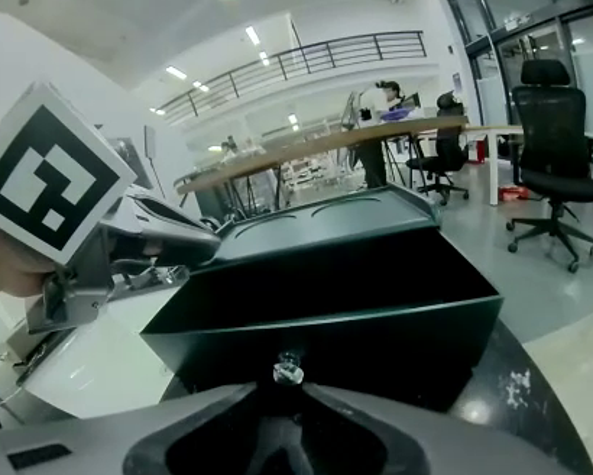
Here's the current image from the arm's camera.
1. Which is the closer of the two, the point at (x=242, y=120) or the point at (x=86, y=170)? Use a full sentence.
The point at (x=242, y=120) and the point at (x=86, y=170) differ in depth, and the closer of them is the point at (x=86, y=170).
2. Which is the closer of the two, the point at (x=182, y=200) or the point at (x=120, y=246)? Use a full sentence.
The point at (x=182, y=200) and the point at (x=120, y=246) differ in depth, and the closer of them is the point at (x=120, y=246).
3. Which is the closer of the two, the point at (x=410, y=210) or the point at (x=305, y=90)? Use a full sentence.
The point at (x=410, y=210) and the point at (x=305, y=90) differ in depth, and the closer of them is the point at (x=410, y=210).
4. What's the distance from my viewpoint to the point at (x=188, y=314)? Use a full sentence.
The point at (x=188, y=314) is at a depth of 19.2 cm.
